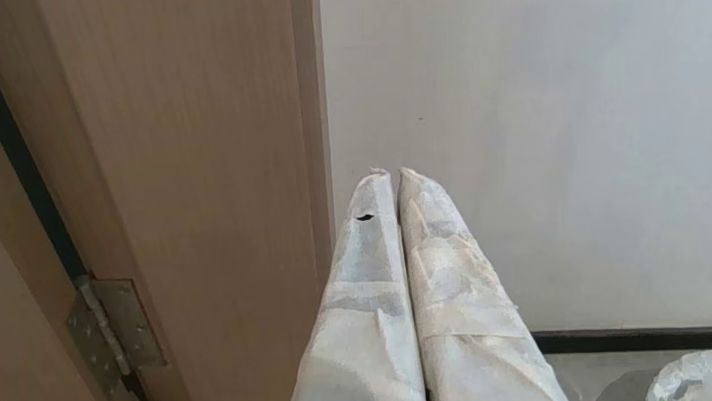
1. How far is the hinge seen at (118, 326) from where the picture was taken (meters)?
0.639
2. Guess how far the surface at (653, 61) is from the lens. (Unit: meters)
0.612
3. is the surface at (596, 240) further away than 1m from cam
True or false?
False
